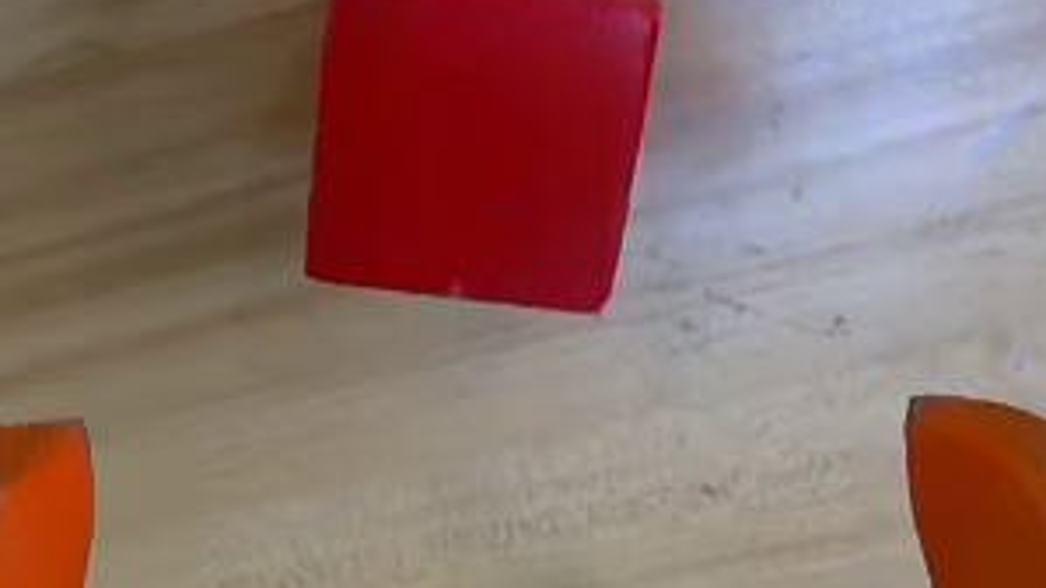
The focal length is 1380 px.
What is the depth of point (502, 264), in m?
0.175
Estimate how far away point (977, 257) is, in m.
0.215
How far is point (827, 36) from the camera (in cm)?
20.1
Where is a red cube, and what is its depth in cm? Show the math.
Pixel: (484, 82)
Edge pixels: (322, 100), (638, 135)
Span in the image = √((638 − 322)² + (135 − 100)²) = 318 px
True span ≈ 3.9 cm
Distance = focal length × true span / span in the image = 1380 × 3.9 / 318 = 16.9 cm
